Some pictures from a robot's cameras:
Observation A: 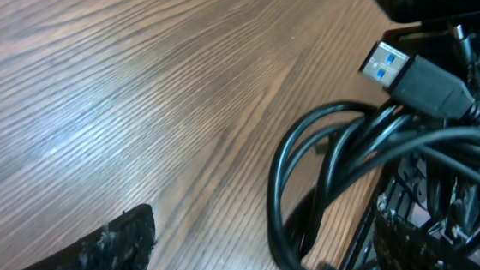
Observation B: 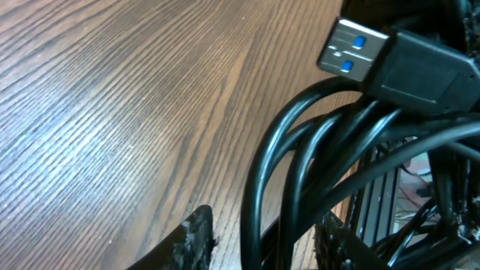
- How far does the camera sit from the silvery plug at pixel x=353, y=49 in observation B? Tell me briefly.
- Roughly 8.9 cm.
